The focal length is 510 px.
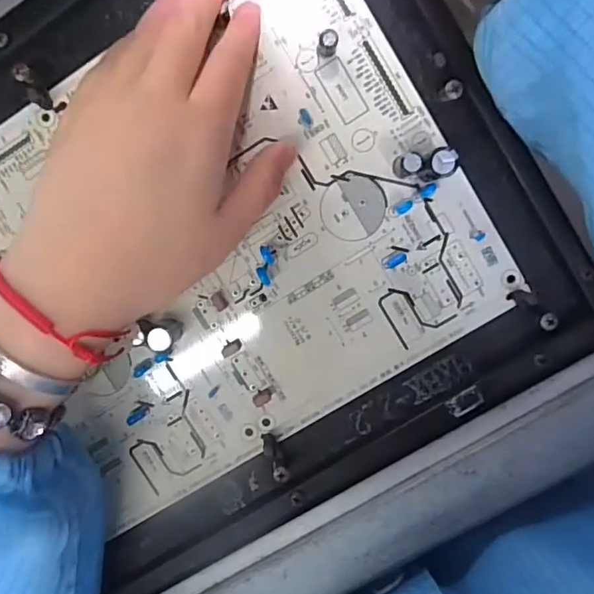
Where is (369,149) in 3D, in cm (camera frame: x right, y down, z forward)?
(3.1, -6.7, 23.5)

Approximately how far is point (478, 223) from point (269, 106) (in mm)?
109

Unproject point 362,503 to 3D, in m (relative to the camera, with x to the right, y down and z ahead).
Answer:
(0.030, 0.099, 0.247)

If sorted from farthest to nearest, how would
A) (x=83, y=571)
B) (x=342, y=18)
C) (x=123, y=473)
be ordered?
(x=123, y=473), (x=342, y=18), (x=83, y=571)

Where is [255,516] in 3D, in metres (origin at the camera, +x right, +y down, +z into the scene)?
(-0.022, 0.110, 0.253)

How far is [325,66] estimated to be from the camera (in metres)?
0.230

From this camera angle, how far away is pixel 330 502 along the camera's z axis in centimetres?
25.0

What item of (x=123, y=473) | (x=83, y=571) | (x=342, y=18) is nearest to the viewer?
(x=83, y=571)

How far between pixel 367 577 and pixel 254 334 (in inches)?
5.04

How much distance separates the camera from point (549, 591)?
0.217 meters

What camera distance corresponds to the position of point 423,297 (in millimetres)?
244

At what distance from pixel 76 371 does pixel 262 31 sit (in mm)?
167

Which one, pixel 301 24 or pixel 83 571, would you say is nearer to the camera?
pixel 83 571

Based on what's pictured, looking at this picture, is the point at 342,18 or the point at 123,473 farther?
the point at 123,473

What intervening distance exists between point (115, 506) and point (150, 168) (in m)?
0.174

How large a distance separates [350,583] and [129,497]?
11.6cm

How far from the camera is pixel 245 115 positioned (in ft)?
0.764

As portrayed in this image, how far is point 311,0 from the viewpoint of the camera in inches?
8.94

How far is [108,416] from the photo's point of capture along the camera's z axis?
24.7 centimetres

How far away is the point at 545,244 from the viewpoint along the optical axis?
240 mm

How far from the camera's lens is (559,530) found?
0.823 feet

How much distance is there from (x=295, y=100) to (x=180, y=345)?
0.126 m
